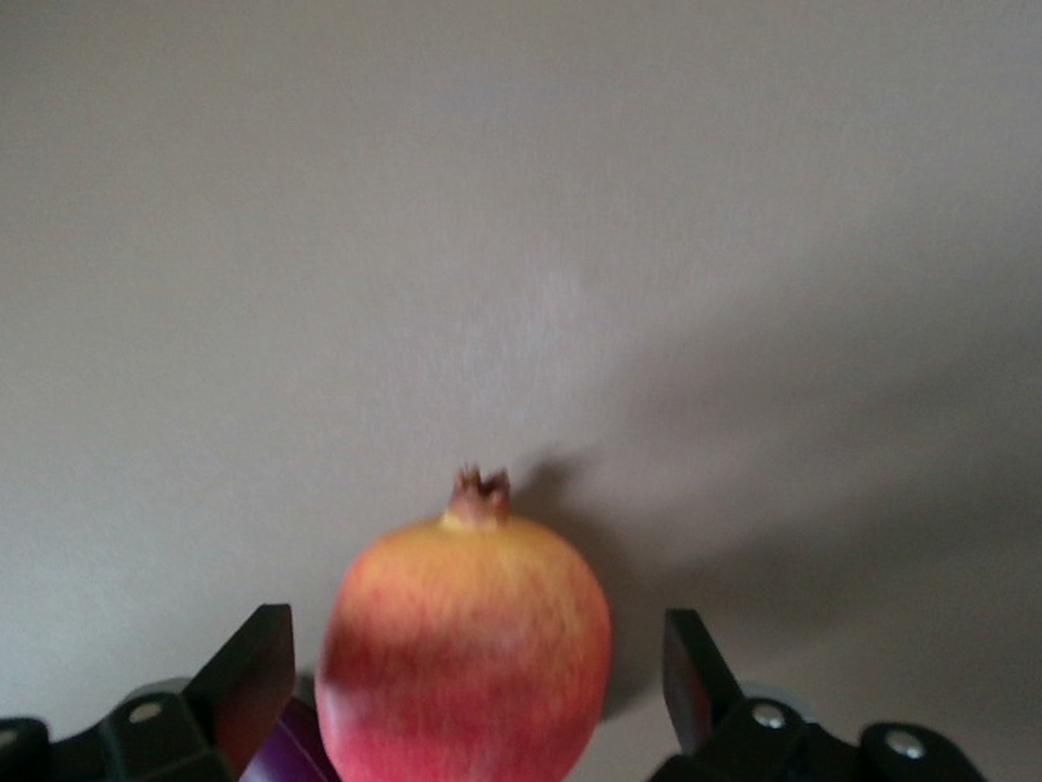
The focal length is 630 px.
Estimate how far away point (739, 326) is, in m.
0.18
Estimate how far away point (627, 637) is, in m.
0.19
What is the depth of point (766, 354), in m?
0.17
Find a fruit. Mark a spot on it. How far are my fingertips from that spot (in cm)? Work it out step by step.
Where the fingertips would meet: at (483, 623), depth ≈ 16.4 cm
Fruit: at (468, 642), depth ≈ 13.5 cm
Forward = object depth − fingertip depth = 13.5 − 16.4 = -2.9 cm
Right of the fingertips ≈ -0.1 cm
Down from the fingertips ≈ -0.6 cm
Distance = √(forward² + right² + down²) = √((-2.9)² + (-0.1)² + (-0.6)²) = 3.0 cm
